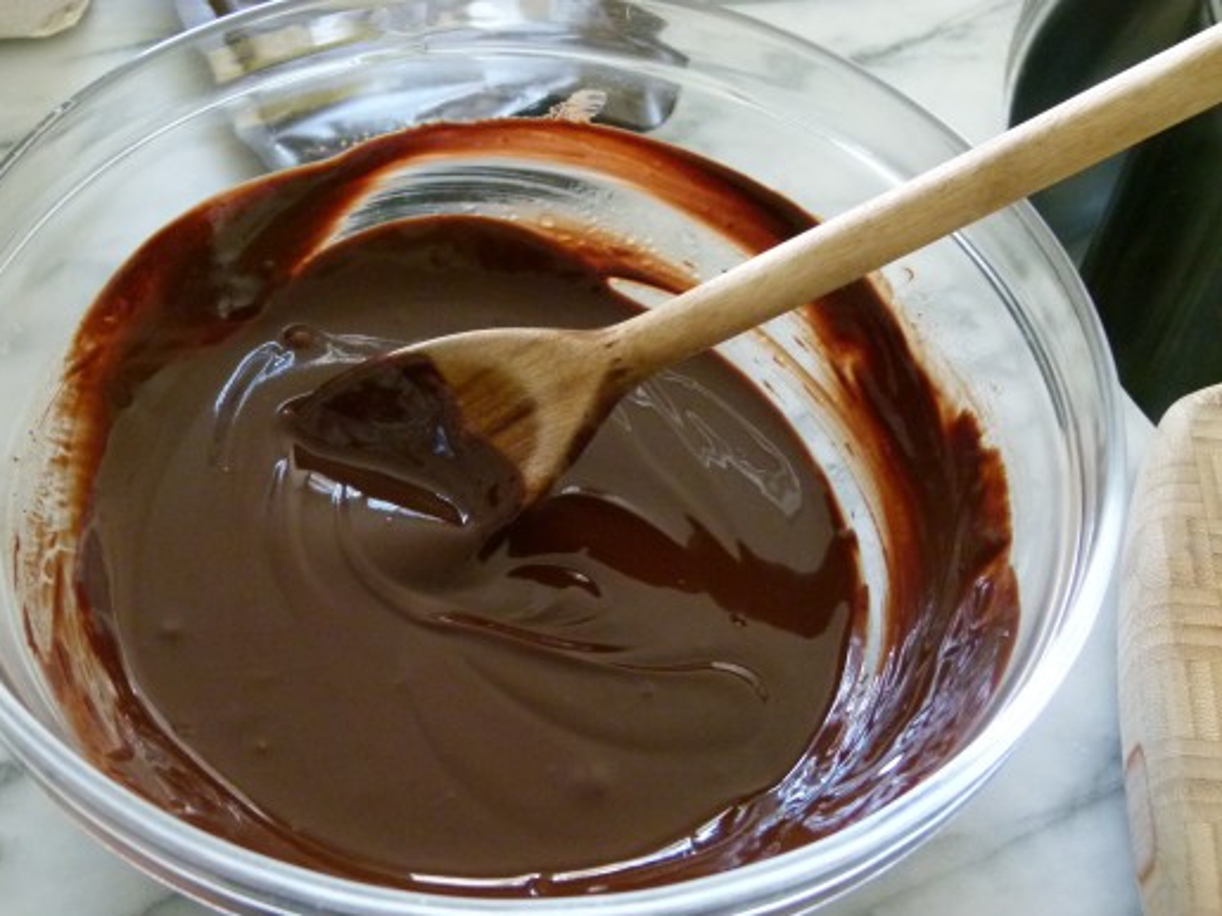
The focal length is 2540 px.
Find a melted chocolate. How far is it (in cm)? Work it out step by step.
Pixel: (530, 620)
Edge pixels: (53, 485), (1007, 641)
Size in pixels = sqrt((1007 - 53)^2 + (641 - 485)^2) = 967 px
Real size ≈ 18.0 cm
Distance = focal length * real size / size in pixels = 2540 * 18.0 / 967 = 47.3 cm
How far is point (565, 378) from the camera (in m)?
0.476
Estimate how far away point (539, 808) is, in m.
0.445
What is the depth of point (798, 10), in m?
0.599
